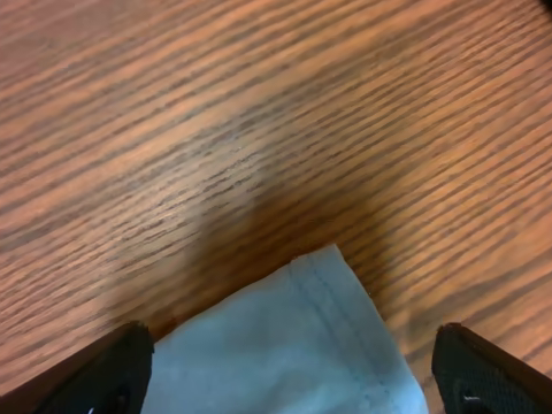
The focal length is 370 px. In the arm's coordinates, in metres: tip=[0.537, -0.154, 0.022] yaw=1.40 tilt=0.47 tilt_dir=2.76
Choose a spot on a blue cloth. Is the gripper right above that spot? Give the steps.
Blue cloth: at (289, 351)
Spot straight below the gripper: (284, 319)
Error right in the picture ≈ 0.002 m
Error up in the picture ≈ -0.010 m
Picture right, in the arm's axes = (cos(yaw), sin(yaw)) = (cos(1.40), sin(1.40)) = (0.170, 0.985)
Picture up, in the arm's axes = (-sin(yaw), cos(yaw)) = (-0.985, 0.170)
Move = error right · picture right + error up · picture up = 0.002 · (0.170, 0.985) + (-0.010) · (-0.985, 0.170) = (0.010, 0.000) m
Target = tip + move = (0.537, -0.154) + (0.010, 0.000) = (0.547, -0.154) m
Length of the move = √(0.010² + 0.000²) = 0.010 m
Lined up (within 0.02 m)? 0.010 < 0.02, so yes
